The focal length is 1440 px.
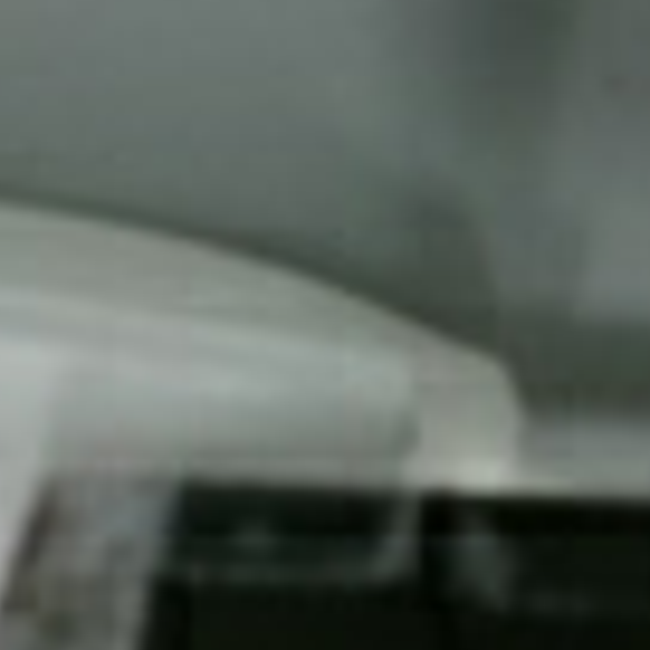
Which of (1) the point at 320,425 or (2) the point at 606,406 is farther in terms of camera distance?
(2) the point at 606,406

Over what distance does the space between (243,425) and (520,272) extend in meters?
0.03

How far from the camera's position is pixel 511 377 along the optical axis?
3.28 inches

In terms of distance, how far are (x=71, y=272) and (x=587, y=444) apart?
3.3cm

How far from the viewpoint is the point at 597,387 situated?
0.08 m

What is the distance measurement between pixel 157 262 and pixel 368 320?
1.2cm

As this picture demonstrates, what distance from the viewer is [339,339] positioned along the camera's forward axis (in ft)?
0.24

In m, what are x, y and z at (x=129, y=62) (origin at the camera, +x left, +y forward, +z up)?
(0.010, 0.079, 0.014)

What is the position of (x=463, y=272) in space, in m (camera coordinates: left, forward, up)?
(-0.008, 0.082, 0.003)

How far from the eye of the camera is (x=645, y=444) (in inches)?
3.37

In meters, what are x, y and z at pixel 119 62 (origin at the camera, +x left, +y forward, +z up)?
(0.011, 0.079, 0.014)

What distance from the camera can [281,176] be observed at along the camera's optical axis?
81 mm

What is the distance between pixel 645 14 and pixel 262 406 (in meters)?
0.03

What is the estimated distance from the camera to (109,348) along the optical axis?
0.206ft

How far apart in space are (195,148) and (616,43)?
0.02 m

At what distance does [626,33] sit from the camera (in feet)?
0.25

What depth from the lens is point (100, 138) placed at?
80 millimetres

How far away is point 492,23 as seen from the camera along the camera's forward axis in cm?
7.7
